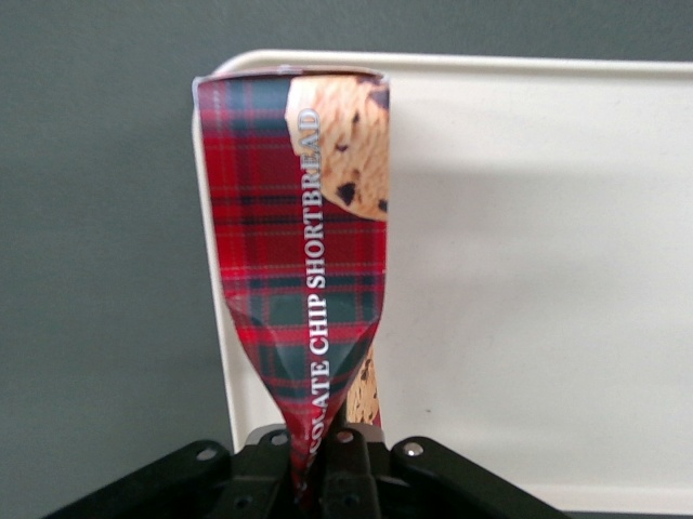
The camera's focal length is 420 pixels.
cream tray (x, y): [531, 281]
